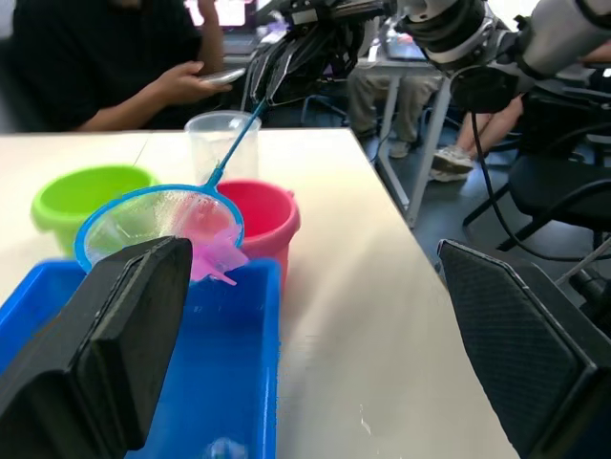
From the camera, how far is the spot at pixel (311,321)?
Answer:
36.1 cm
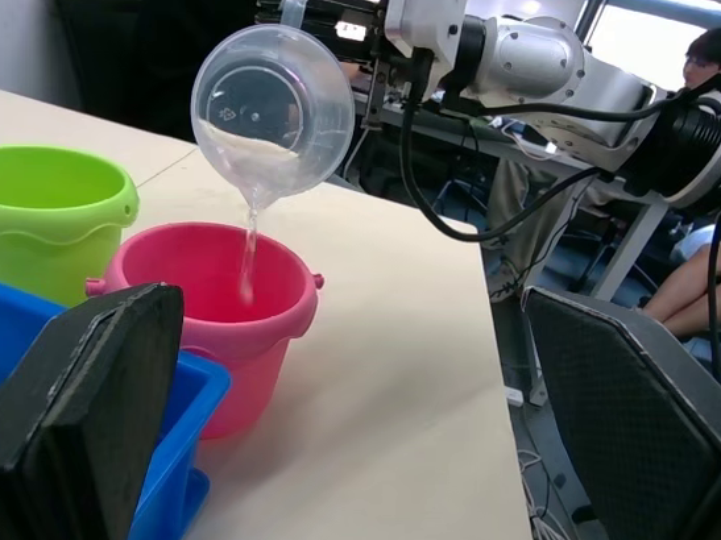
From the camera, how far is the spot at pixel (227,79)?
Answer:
27.8 cm
